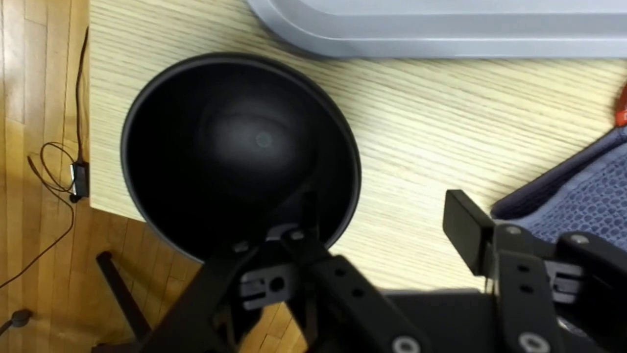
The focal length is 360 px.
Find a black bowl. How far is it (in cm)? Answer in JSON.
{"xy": [240, 146], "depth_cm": 22.2}
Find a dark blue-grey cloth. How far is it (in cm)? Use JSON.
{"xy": [573, 200], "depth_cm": 21.4}
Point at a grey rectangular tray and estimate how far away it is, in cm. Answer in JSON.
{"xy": [340, 28], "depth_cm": 19.2}
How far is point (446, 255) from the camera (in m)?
0.263
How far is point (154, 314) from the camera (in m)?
1.365
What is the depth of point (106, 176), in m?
0.258
